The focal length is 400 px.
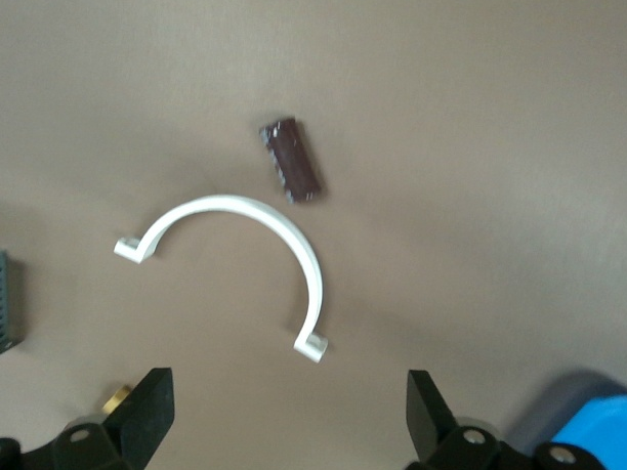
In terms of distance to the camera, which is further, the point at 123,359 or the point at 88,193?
the point at 123,359

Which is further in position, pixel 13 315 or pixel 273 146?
pixel 13 315

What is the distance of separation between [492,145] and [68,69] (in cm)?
34.6

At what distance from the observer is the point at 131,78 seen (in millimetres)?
321

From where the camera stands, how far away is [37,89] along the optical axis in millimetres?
332

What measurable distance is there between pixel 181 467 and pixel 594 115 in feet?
1.626

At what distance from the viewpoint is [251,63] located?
30.9cm

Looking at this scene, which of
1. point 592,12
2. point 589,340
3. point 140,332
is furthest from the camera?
point 140,332

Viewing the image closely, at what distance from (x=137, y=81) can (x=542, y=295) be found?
37.6cm

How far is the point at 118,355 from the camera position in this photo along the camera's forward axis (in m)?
0.387

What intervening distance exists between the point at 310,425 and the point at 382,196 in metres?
0.232

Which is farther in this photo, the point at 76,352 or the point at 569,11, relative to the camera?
the point at 76,352

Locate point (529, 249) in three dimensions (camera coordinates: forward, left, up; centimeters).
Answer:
(31.9, -17.5, -1.2)

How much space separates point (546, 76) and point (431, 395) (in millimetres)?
268

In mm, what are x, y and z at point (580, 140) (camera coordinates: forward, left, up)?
(297, -201, 71)

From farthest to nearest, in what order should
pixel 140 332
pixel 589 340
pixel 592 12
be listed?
pixel 140 332 > pixel 589 340 > pixel 592 12

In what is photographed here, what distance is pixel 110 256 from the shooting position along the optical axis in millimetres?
362

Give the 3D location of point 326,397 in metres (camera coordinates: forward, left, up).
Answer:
(0.372, -0.012, -0.154)

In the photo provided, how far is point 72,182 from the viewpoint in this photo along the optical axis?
1.143 ft

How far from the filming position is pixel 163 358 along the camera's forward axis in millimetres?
382

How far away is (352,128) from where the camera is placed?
1.025 feet

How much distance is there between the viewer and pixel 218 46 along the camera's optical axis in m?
0.309

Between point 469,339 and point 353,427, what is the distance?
139 mm
